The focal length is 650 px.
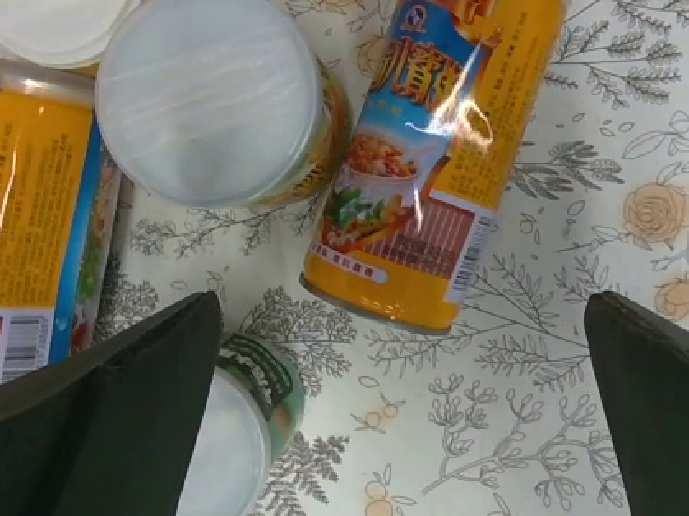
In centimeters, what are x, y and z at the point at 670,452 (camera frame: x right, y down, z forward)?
(5.3, 3.2, 10.1)

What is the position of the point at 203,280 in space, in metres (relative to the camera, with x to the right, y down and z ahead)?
(-0.066, 0.010, 0.310)

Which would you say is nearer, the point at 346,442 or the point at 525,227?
the point at 525,227

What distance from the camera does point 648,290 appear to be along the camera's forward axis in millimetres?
276

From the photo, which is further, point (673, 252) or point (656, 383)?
point (673, 252)

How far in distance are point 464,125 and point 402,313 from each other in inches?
2.78

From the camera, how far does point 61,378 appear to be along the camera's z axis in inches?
3.85

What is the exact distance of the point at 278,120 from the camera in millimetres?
211

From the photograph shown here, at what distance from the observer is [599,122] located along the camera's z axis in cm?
27.4

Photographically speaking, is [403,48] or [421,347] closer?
[403,48]

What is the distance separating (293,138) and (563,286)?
144 mm

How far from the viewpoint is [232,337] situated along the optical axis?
28.9 centimetres

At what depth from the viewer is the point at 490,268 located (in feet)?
0.941

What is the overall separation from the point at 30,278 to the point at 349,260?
12.8 centimetres

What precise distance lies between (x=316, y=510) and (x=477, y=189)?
0.174 metres

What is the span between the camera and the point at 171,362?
12.4 cm

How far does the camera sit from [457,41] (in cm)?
21.8

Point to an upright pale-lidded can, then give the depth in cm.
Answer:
[212, 94], 21.3 cm

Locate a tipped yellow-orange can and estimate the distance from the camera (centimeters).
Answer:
(434, 143), 22.5 centimeters
